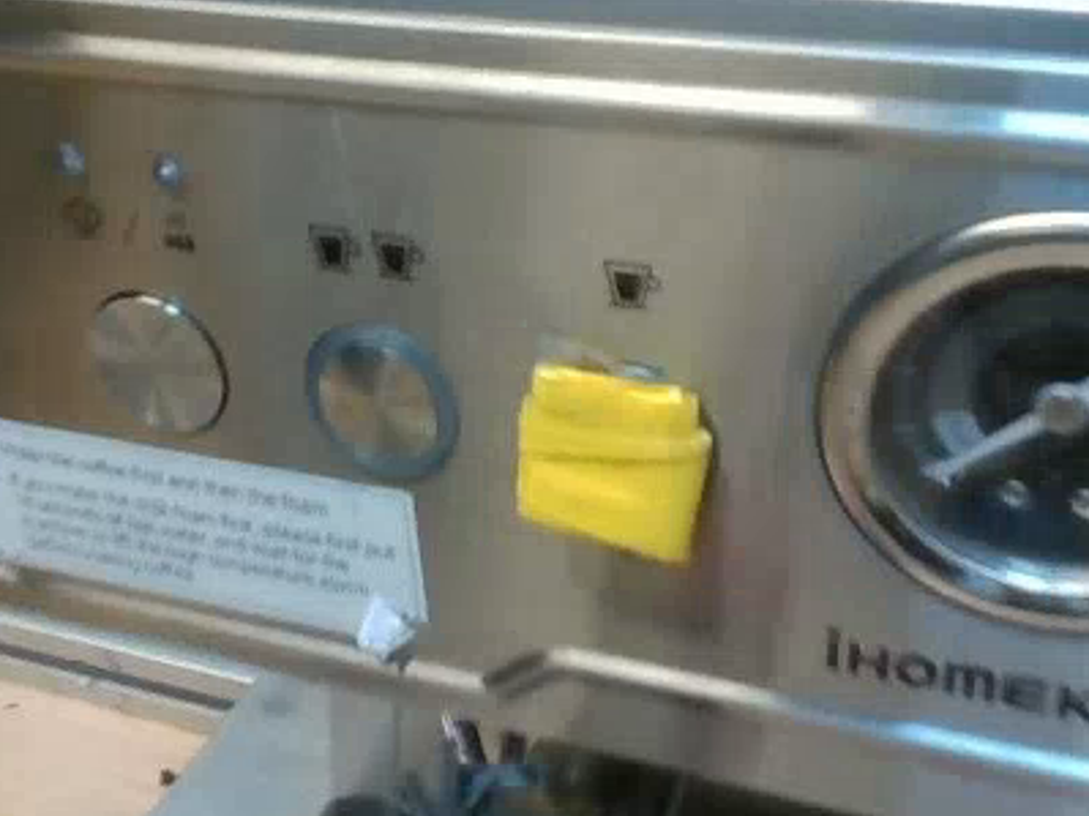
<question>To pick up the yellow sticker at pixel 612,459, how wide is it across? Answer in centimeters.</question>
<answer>2.2 centimeters</answer>
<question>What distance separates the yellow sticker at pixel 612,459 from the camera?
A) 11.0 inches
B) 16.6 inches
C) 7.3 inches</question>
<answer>C</answer>
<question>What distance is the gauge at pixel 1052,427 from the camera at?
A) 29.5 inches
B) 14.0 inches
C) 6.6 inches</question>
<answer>C</answer>
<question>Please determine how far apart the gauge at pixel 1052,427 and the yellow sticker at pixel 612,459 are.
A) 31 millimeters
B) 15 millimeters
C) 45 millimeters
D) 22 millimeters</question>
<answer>C</answer>
